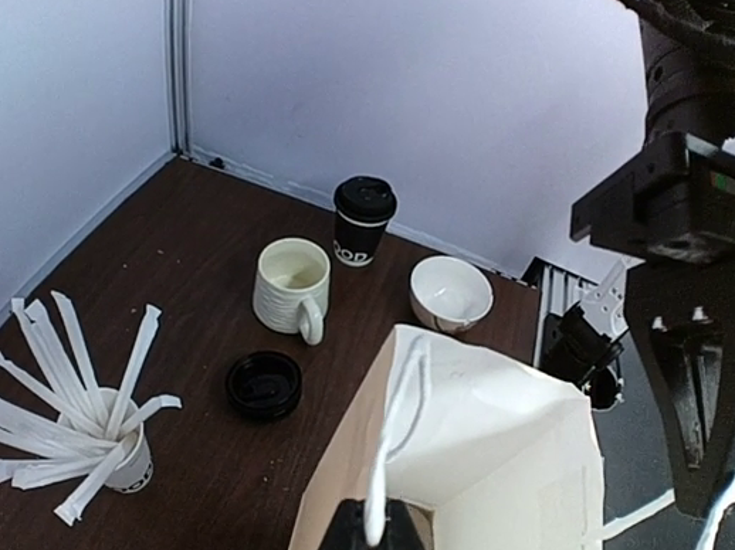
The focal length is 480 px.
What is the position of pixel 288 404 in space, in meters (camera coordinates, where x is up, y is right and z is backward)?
(-0.146, -0.088, -0.518)

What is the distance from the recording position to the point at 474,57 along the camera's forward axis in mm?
621

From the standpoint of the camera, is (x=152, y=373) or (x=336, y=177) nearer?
(x=152, y=373)

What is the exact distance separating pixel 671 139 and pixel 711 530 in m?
0.11

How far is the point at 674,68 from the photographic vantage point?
0.449 ft

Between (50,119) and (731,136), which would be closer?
(731,136)

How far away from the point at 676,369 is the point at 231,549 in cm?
45.6

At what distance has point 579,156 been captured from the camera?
2.180 ft

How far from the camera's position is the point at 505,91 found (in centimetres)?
63.9

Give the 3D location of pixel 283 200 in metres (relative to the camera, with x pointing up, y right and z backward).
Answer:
(0.127, -0.144, -0.798)

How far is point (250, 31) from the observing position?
692 mm

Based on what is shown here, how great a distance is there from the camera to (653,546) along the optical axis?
48.0 cm

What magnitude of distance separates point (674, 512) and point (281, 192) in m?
0.84

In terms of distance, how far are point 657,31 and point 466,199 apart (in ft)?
2.10

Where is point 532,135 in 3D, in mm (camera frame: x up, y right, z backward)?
(210, 249, -669)

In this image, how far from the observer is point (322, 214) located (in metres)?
0.79

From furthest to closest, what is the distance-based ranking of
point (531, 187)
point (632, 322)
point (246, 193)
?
point (246, 193), point (531, 187), point (632, 322)

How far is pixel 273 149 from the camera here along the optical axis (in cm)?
83.6

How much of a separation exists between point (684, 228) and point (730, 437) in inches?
2.37

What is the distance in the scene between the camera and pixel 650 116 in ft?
0.49

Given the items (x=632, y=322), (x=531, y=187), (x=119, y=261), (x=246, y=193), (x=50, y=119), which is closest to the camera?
(x=632, y=322)

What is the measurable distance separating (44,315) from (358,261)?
47.0 centimetres
